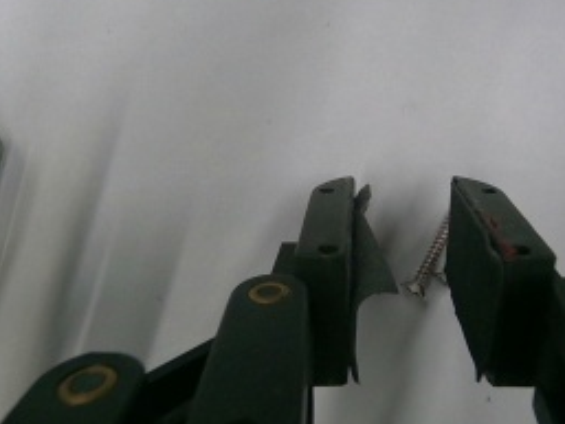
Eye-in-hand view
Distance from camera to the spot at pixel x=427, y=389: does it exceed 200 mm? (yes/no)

No

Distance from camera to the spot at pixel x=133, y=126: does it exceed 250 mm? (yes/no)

No

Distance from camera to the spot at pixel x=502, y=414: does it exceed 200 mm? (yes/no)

No

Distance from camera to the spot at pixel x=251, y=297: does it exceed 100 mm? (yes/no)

No

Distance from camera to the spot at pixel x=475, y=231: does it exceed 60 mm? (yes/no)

Yes

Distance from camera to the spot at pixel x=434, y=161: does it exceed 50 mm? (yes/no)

Yes

